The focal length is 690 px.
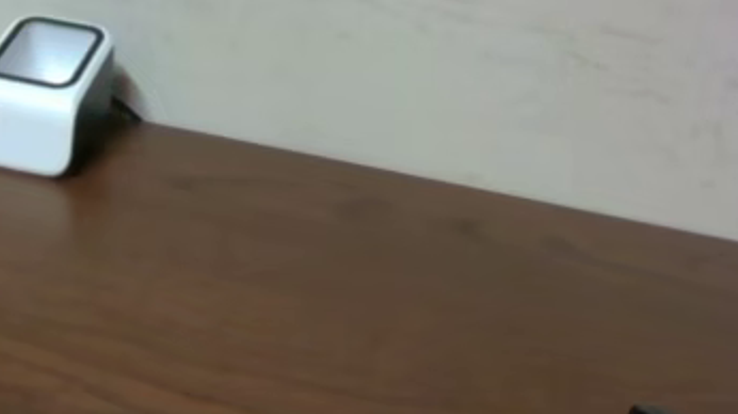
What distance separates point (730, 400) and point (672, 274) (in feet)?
0.458

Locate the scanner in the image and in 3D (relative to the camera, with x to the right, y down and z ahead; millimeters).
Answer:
(39, 97), at (-227, -77, 451)

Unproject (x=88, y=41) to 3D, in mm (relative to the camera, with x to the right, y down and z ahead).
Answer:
(-213, -127, 504)

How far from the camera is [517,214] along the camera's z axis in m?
0.588

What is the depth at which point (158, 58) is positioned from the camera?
577 millimetres

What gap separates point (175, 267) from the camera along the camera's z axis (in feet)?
1.360

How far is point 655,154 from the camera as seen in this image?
0.598 metres

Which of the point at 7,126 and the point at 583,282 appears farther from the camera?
the point at 583,282

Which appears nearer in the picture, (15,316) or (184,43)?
(15,316)

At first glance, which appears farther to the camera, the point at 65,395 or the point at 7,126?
the point at 7,126

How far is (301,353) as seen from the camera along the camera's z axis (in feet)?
1.228

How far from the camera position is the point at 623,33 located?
556mm

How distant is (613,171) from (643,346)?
0.190 meters

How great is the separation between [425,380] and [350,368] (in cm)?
4.1

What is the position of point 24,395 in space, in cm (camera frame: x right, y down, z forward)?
(-16.0, 8.8, 29.8)

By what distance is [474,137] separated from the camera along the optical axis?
0.597m

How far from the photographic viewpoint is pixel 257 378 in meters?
0.349

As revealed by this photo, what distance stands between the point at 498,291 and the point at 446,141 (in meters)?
0.167
